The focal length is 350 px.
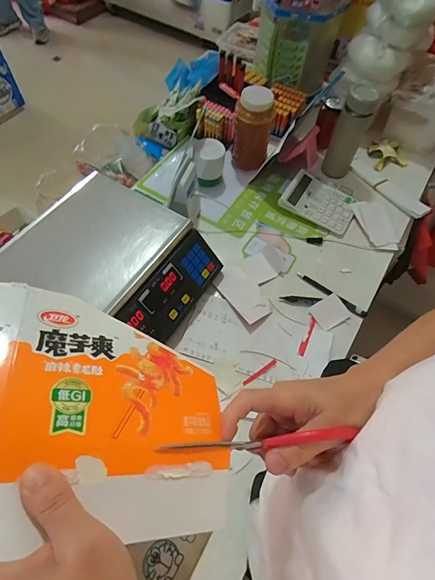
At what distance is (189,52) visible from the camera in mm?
2347

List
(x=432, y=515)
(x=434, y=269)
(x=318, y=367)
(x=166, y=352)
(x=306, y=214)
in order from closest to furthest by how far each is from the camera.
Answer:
1. (x=432, y=515)
2. (x=166, y=352)
3. (x=318, y=367)
4. (x=306, y=214)
5. (x=434, y=269)

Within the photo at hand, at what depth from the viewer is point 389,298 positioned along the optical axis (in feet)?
4.661

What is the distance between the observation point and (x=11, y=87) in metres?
2.005

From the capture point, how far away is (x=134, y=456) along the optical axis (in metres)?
0.239

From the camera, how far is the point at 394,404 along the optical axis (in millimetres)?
245

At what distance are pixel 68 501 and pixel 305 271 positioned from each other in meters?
0.612

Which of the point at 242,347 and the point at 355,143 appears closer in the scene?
the point at 242,347

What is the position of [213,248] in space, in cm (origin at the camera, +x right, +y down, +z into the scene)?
(-0.8, -9.0, 74.3)

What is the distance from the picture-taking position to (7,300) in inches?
10.29

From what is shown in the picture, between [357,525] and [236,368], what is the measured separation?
40.8 cm

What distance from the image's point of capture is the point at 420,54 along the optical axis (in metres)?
0.859

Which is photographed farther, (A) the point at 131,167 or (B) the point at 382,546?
(A) the point at 131,167

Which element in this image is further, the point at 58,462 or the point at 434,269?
the point at 434,269

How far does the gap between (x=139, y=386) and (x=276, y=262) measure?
517 mm

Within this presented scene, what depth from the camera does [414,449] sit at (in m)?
0.217

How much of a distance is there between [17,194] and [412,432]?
2016mm

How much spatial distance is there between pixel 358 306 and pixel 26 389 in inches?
24.02

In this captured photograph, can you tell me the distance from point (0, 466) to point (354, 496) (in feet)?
0.733

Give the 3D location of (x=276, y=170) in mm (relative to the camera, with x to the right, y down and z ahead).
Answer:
(147, -299, 872)

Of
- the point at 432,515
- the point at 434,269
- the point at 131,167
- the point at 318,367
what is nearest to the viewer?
the point at 432,515

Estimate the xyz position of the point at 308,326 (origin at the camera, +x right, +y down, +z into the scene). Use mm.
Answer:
(174, 69, 666)

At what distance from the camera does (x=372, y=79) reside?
2.692 ft
